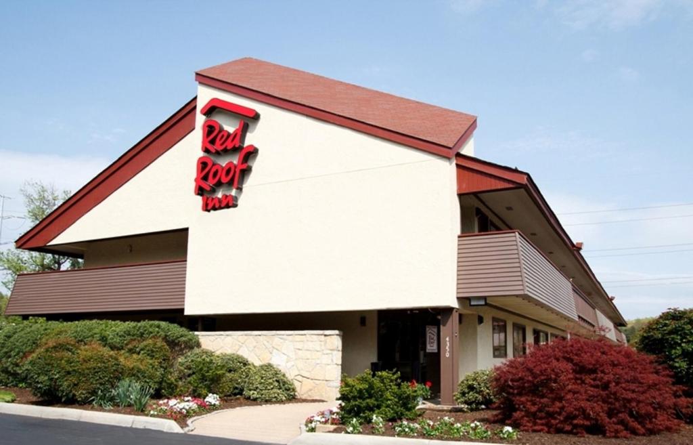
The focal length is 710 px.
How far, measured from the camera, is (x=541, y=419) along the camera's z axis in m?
13.0

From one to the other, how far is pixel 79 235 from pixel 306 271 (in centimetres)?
1173

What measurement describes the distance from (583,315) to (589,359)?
18041 mm

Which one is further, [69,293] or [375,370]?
[69,293]

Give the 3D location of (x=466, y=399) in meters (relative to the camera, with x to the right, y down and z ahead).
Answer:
(2.72, 4.02, 16.14)

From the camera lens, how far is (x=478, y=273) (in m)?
19.0

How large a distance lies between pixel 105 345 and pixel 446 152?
37.0 ft

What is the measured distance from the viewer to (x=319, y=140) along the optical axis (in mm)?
21750

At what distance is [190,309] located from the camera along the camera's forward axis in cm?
2400

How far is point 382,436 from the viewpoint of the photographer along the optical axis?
12469 millimetres

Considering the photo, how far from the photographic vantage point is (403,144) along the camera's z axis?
20.0 meters

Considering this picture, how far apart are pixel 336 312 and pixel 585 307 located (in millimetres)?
13698

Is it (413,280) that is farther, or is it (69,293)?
(69,293)

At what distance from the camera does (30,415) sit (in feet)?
53.7

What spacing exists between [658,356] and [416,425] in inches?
217

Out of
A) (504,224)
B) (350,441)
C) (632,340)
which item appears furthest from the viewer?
(504,224)

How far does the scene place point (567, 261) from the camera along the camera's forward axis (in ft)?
107

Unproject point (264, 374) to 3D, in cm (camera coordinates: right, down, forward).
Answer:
(-230, 426, 1991)

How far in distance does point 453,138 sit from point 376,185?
2550mm

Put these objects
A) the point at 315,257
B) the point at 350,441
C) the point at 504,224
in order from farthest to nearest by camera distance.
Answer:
the point at 504,224 → the point at 315,257 → the point at 350,441

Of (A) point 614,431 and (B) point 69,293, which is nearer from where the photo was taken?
(A) point 614,431

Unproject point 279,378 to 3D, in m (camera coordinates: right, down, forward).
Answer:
(-1.87, 4.37, 19.98)

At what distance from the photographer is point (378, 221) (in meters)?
20.2
